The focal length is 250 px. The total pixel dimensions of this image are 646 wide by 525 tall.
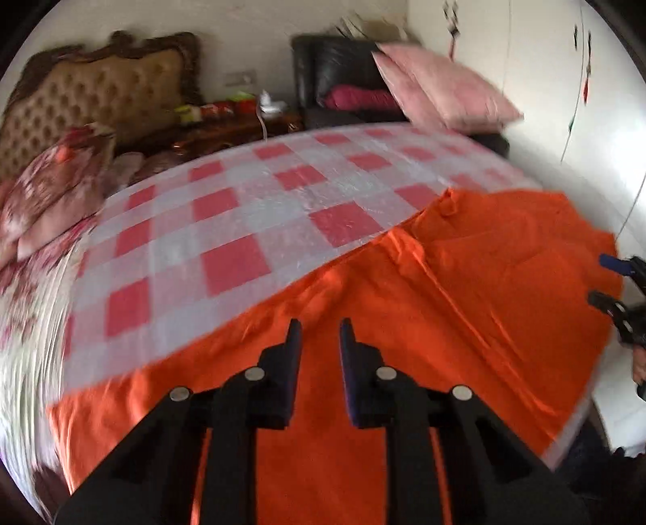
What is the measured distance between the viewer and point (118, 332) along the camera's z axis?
6.21 inches

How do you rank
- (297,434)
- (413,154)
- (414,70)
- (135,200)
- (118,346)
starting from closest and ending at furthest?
(297,434) < (118,346) < (135,200) < (413,154) < (414,70)

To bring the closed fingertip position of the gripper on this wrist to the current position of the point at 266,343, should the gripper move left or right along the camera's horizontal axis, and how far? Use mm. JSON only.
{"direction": "left", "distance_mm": 36}

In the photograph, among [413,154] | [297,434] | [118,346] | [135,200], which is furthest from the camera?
[413,154]

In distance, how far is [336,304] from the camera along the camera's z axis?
174mm

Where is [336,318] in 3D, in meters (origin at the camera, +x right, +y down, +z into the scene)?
(0.010, 0.035, 0.168)

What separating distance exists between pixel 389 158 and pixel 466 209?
0.165 meters

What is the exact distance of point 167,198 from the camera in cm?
29.3

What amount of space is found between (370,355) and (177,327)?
0.153 meters

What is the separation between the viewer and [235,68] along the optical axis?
979 millimetres

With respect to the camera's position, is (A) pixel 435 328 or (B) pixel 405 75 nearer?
(A) pixel 435 328

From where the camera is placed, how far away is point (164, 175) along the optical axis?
0.347 metres

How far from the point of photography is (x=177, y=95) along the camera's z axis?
2.940 feet

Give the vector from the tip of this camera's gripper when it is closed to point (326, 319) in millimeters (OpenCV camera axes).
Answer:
(3, 2, 36)

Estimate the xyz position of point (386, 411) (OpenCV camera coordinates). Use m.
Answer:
(0.019, 0.043, 0.063)

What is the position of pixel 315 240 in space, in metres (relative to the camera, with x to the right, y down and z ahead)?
(-0.006, -0.023, 0.229)

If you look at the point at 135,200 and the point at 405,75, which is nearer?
the point at 135,200

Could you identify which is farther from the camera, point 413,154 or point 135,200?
point 413,154

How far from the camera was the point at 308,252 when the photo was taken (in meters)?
0.220

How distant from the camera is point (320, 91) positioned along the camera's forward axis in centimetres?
97.9

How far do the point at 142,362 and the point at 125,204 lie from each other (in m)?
0.288

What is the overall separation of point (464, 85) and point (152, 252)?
3.628 ft

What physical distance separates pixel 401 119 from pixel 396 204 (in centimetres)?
86.8

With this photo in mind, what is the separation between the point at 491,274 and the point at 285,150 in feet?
1.144

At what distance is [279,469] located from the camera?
0.101 metres

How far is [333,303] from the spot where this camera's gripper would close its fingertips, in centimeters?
4.5

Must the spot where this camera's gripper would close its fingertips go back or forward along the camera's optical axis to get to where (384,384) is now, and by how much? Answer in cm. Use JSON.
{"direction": "back", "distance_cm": 6.0}
